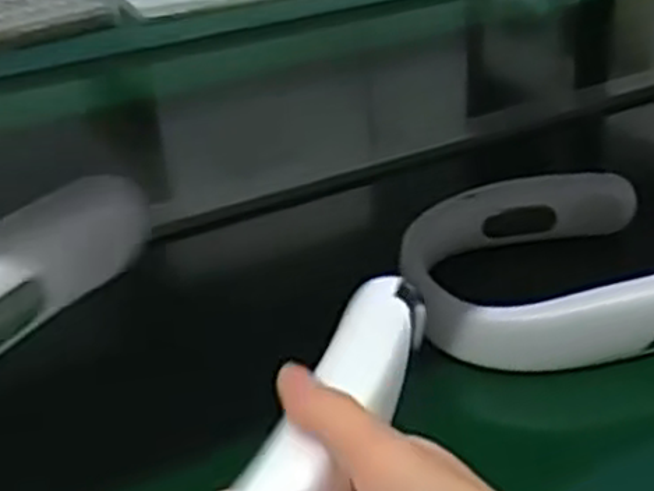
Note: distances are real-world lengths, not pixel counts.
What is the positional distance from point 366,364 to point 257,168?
4.795 ft

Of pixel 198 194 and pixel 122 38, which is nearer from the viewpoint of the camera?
pixel 122 38

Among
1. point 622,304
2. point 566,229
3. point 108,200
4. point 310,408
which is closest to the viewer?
point 310,408

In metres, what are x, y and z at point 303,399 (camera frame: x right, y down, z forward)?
(-0.008, 0.052, 0.340)

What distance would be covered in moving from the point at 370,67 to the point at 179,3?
0.533 meters

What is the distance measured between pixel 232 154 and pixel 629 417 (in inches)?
48.82

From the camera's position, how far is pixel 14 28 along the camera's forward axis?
1.251 metres

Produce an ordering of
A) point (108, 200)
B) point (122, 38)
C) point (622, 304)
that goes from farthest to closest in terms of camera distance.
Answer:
point (122, 38) > point (622, 304) > point (108, 200)

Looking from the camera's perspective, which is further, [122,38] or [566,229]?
[122,38]

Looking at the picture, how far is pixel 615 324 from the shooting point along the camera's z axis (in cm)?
62.8

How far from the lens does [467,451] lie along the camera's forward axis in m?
0.653

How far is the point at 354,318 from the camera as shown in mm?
401

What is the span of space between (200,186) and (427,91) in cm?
47.8

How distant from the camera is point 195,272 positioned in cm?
243.8

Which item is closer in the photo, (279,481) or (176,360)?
(279,481)

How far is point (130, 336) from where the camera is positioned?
2454mm

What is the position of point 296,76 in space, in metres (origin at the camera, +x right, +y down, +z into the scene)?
(-0.056, -0.309, 1.786)

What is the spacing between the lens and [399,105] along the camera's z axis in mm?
1860

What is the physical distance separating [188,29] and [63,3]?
0.190 m

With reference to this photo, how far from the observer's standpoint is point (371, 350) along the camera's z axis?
15.33 inches

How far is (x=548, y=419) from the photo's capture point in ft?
2.126

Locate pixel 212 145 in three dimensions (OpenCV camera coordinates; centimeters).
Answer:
(-20.7, -18.1, 178.5)

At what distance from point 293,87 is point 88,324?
37.43 inches
